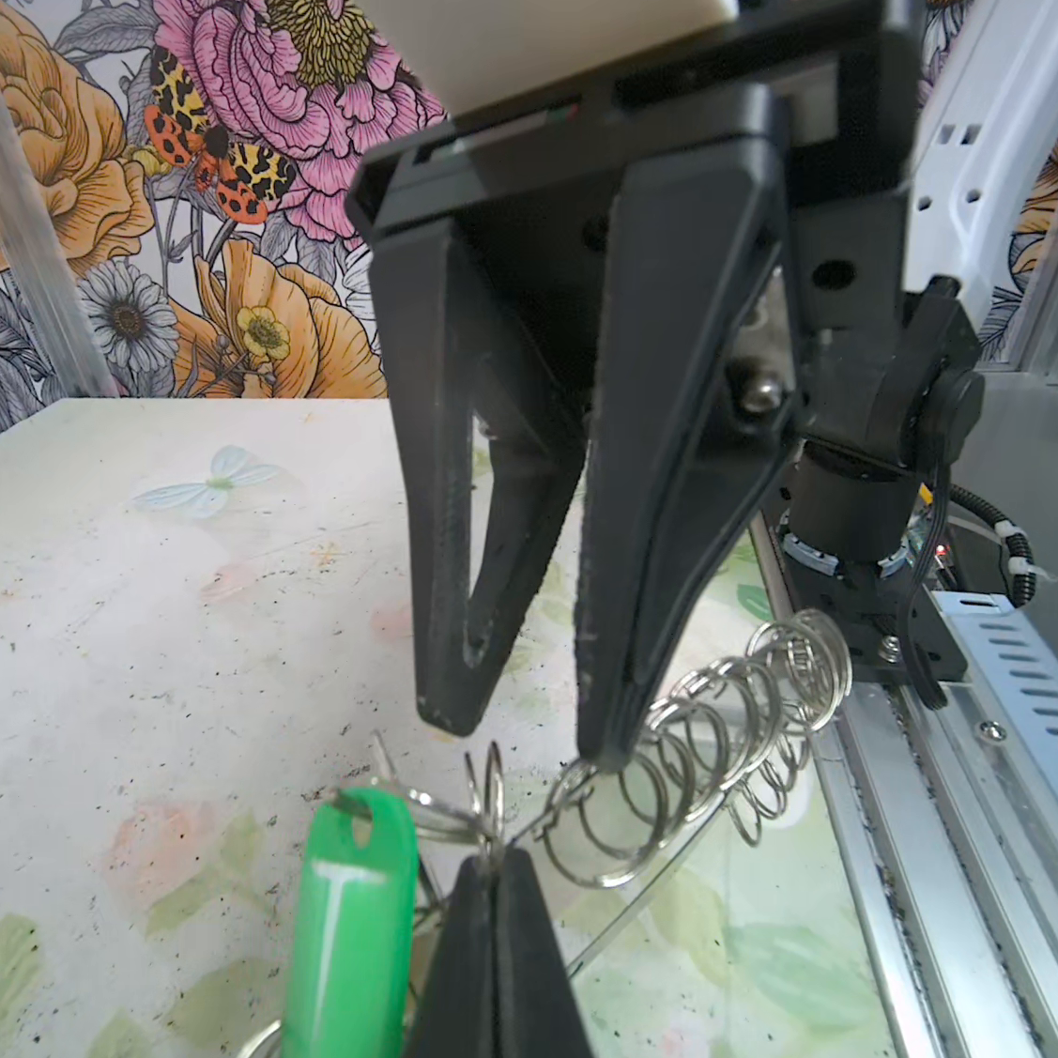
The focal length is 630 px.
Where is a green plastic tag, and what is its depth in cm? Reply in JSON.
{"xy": [354, 907], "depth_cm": 8.1}
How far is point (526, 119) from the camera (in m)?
0.108
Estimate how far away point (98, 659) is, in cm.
37.0
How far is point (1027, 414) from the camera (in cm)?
52.4
